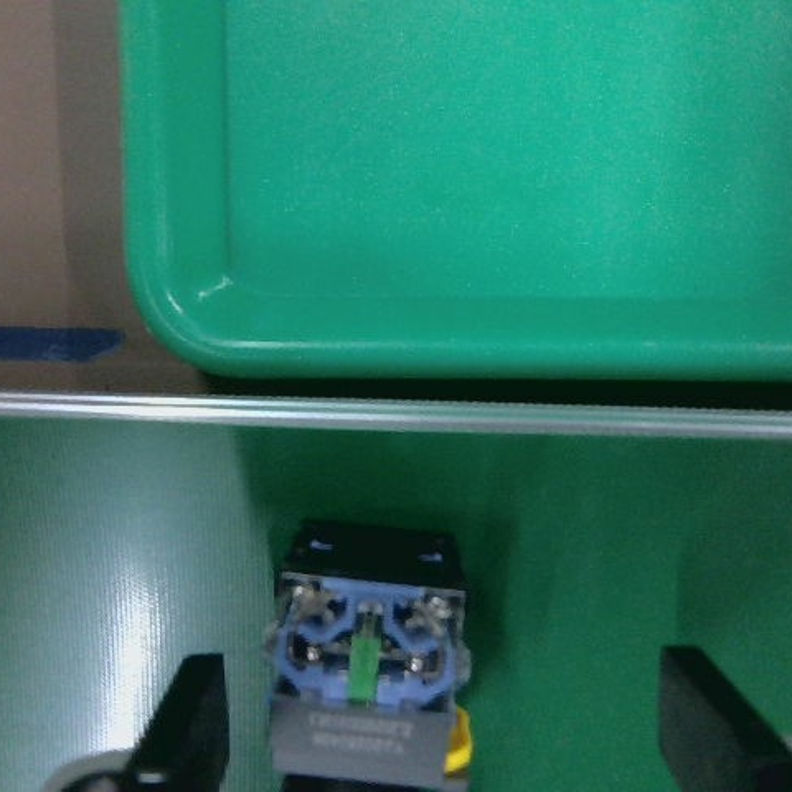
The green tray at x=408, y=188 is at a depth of 21.7 cm.
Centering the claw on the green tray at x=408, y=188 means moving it 0.4 cm to the left and 10.9 cm up.
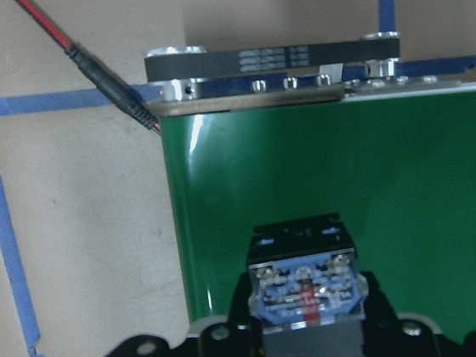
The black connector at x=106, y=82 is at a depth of 21.9 cm.
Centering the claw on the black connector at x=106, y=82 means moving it 10.6 cm to the left and 9.0 cm up.
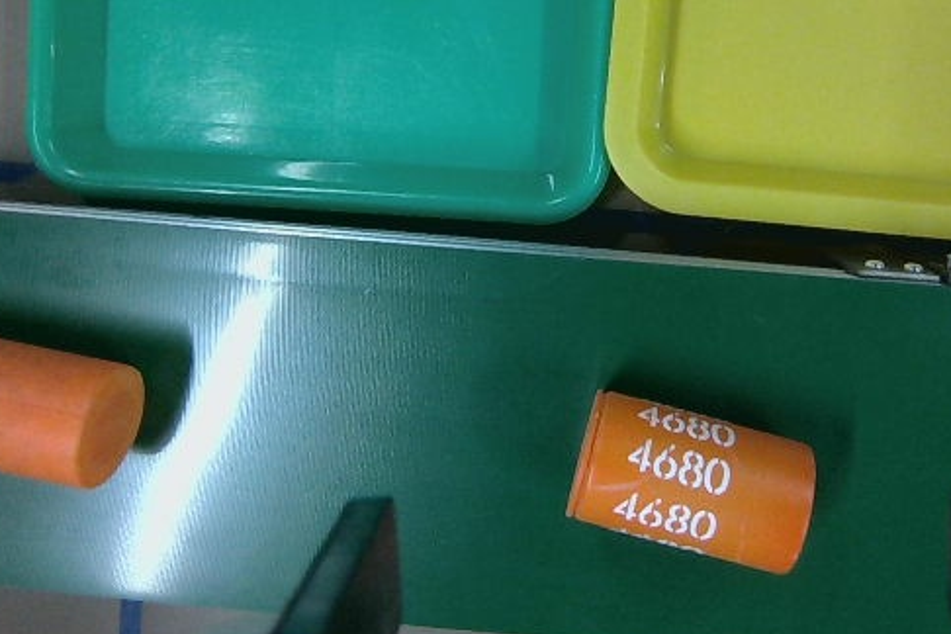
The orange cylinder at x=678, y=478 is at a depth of 32.2 cm.
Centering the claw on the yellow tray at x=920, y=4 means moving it 12.8 cm to the right and 11.0 cm up.
